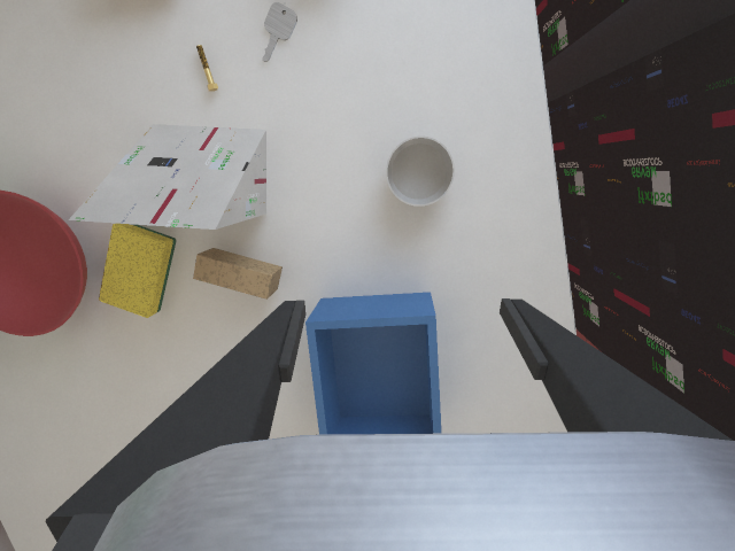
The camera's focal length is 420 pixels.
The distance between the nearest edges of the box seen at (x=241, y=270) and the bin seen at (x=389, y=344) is 4.9 cm.
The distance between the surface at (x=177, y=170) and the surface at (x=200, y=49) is 12.9 cm.
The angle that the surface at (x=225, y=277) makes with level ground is 0 deg.
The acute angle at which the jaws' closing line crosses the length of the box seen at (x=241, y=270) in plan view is 15 deg.
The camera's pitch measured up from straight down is 14 deg.
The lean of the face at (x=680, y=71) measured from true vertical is 0 deg.
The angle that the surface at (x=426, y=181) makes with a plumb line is 90 deg.
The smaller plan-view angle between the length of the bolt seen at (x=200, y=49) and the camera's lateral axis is 74 deg.
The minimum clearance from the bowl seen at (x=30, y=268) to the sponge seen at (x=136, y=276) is 1.4 cm.
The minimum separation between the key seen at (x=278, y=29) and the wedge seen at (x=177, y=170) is 6.3 cm.
